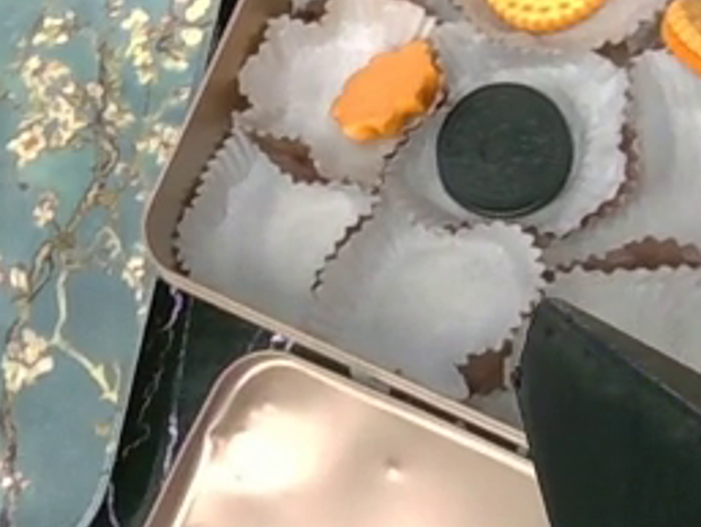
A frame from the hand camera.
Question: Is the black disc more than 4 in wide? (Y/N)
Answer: N

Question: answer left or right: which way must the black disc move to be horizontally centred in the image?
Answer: left

